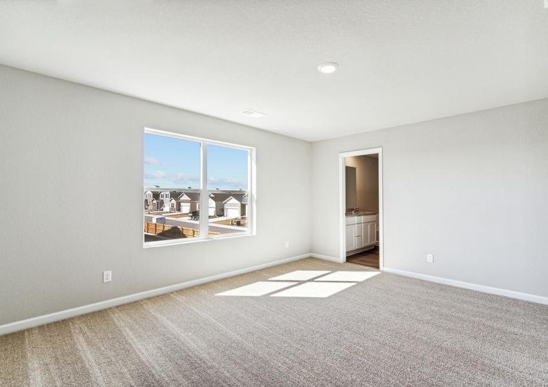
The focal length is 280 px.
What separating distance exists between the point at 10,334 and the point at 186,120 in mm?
2917

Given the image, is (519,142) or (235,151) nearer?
(519,142)

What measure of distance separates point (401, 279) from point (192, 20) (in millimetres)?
4298

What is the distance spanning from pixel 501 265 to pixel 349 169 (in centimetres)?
372

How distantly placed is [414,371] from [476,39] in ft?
8.29

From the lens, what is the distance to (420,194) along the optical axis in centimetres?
434

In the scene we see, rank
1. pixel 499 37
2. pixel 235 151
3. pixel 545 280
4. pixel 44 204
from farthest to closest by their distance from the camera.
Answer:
pixel 235 151, pixel 545 280, pixel 44 204, pixel 499 37

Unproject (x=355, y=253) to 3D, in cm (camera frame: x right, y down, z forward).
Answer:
(182, 135, 620)

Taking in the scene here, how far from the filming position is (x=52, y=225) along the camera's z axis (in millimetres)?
2777

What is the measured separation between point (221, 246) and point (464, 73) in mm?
3676

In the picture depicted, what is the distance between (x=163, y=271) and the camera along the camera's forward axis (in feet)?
11.8

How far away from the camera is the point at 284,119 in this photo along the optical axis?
4238 millimetres

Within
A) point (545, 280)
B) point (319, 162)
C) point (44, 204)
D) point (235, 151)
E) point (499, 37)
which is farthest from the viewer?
point (319, 162)

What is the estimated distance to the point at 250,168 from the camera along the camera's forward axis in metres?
4.85

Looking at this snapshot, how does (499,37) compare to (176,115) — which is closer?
(499,37)

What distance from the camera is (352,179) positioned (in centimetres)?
692

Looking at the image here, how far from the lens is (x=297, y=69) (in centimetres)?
260

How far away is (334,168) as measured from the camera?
5.46 m

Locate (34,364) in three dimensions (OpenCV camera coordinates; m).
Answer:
(-1.81, 1.29, 2.09)

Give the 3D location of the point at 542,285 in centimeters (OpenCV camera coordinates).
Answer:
(321, 110, 330)

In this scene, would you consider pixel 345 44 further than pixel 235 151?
No

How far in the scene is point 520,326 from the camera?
107 inches

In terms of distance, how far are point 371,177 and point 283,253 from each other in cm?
430
